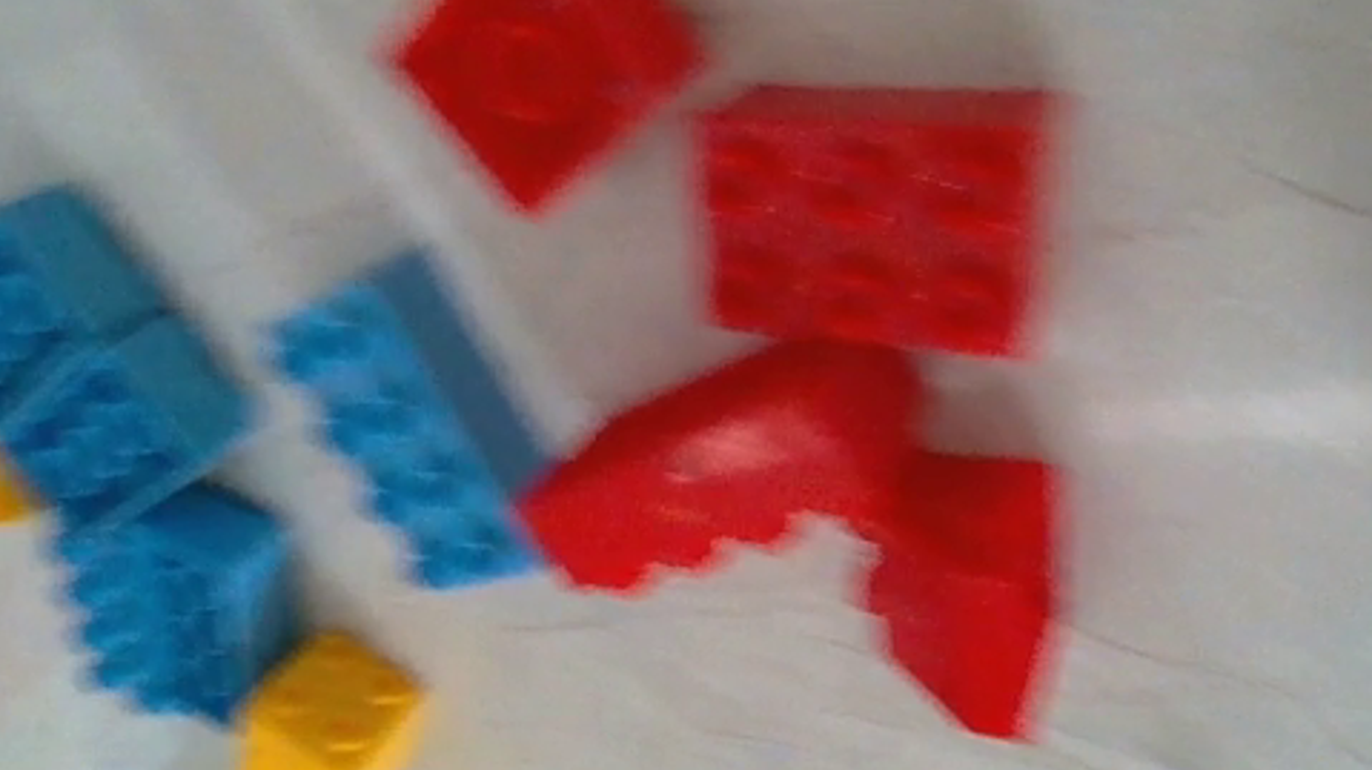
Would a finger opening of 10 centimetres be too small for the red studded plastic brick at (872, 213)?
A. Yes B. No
B
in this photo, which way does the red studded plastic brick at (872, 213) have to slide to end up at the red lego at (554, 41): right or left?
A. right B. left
B
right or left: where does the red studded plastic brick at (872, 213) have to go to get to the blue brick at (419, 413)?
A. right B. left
B
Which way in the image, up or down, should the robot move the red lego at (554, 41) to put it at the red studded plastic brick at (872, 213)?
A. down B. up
A
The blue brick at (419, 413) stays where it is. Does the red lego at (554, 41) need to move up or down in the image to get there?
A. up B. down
B
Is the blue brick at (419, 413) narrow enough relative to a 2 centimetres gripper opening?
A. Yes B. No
B
